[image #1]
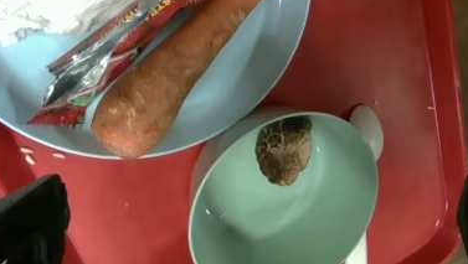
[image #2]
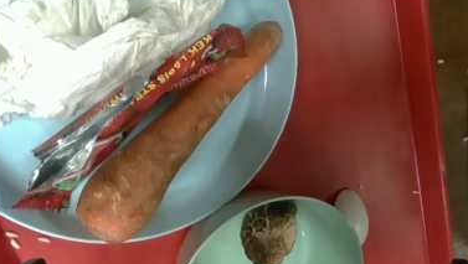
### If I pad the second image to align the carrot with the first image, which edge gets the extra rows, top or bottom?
bottom

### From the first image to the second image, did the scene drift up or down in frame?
down

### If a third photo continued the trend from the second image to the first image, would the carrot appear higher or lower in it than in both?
higher

